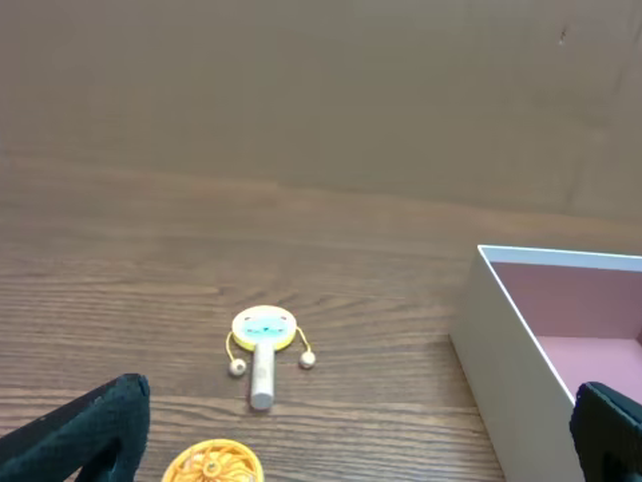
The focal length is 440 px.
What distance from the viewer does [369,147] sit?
59.1cm

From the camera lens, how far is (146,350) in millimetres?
333

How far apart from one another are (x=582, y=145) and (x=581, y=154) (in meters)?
0.01

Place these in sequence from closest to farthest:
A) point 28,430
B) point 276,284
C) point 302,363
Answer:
point 28,430, point 302,363, point 276,284

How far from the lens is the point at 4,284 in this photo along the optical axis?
385 mm

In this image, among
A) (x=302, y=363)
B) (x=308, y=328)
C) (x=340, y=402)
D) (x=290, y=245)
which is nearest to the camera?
(x=340, y=402)

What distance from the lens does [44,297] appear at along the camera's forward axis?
374 millimetres

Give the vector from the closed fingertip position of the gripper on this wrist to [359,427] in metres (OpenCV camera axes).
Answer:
(0.017, 0.090, 0.191)

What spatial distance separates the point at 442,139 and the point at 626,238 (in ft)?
0.98

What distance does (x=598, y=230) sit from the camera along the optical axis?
0.58 metres

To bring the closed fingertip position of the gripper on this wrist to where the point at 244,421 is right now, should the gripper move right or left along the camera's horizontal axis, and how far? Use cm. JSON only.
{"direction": "left", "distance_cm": 5.8}

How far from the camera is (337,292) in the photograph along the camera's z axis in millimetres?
413

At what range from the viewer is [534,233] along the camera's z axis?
1.828 ft

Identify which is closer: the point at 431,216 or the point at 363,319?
the point at 363,319

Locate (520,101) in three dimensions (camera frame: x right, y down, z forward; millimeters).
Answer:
(265, -185, 549)

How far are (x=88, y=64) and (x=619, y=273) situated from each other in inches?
24.50

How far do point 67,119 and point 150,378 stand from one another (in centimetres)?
43.0

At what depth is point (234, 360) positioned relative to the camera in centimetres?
32.4

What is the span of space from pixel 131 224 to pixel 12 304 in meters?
0.15

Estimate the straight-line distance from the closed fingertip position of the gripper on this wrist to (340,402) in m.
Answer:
0.22

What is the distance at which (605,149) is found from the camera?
575mm

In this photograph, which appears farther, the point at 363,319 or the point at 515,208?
the point at 515,208

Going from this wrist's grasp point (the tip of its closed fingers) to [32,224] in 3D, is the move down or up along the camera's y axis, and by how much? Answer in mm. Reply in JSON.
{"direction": "up", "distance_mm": 51}

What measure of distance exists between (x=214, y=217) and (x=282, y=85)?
0.19 metres

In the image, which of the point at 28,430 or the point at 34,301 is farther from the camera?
the point at 34,301

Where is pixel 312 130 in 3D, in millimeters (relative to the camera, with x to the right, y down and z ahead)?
(-10, -146, 581)

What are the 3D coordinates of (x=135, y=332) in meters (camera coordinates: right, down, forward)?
(-0.141, 0.070, 0.347)
